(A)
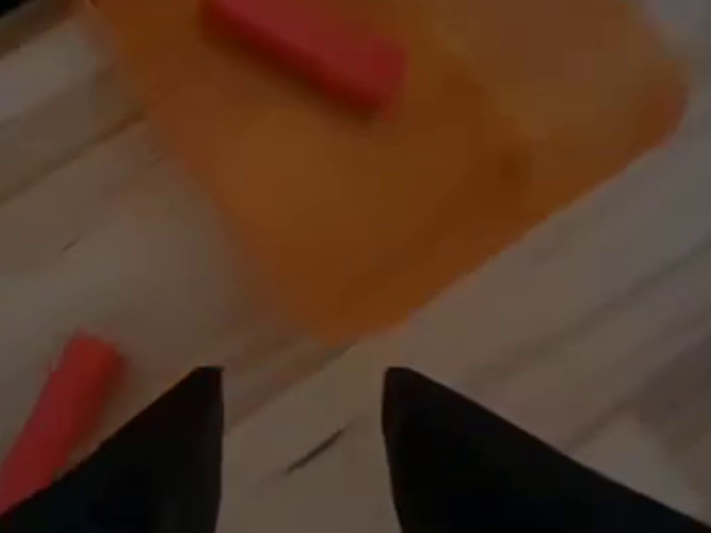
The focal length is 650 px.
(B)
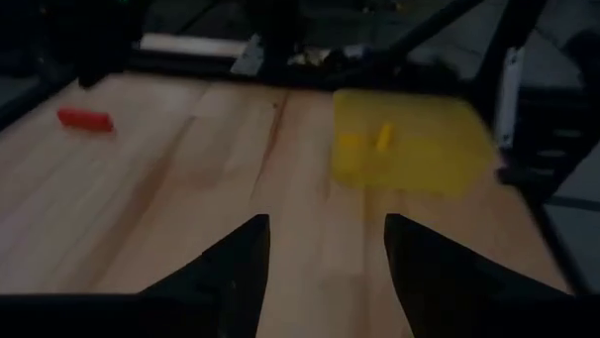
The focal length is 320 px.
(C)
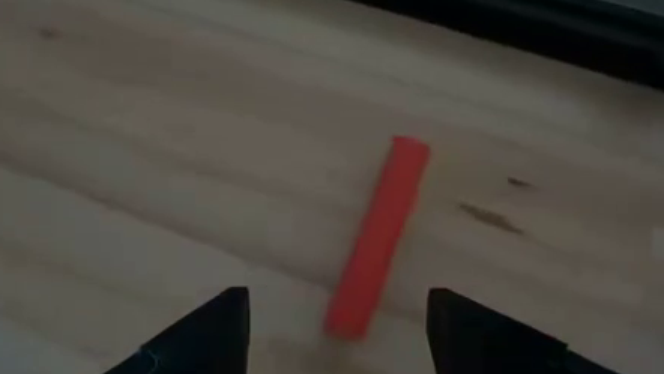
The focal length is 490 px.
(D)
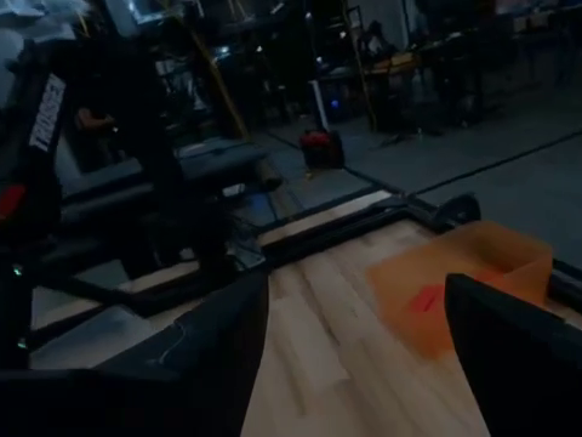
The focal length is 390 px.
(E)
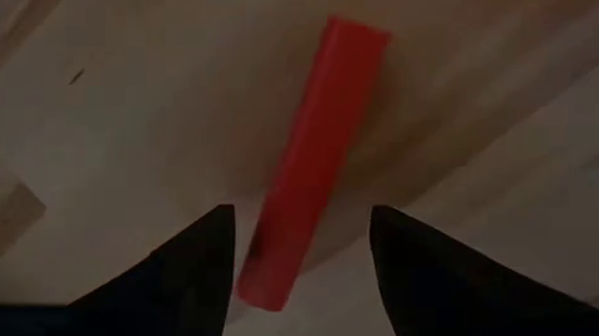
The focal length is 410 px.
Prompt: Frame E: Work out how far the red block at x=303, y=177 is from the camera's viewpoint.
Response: 10 cm.

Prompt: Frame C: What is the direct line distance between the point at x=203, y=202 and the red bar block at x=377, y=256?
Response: 8 cm.

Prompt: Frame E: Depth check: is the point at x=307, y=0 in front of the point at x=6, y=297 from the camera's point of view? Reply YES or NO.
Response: YES.

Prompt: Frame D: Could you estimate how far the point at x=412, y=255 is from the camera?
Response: 50 cm.

